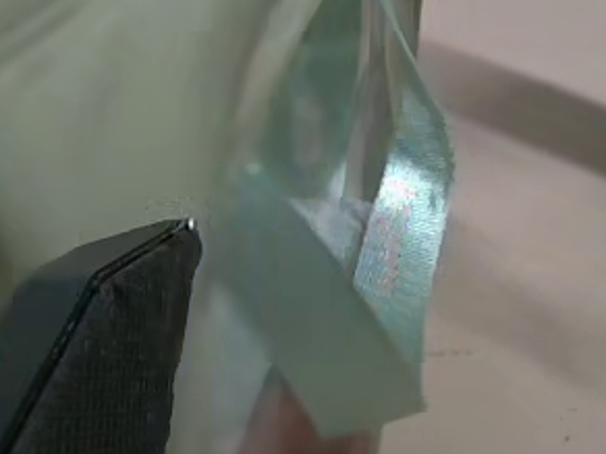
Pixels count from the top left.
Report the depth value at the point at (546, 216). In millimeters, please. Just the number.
345
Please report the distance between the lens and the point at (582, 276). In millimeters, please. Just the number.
313
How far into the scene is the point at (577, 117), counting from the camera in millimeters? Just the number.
413
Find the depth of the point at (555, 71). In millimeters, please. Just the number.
453
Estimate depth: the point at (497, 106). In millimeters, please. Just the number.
421
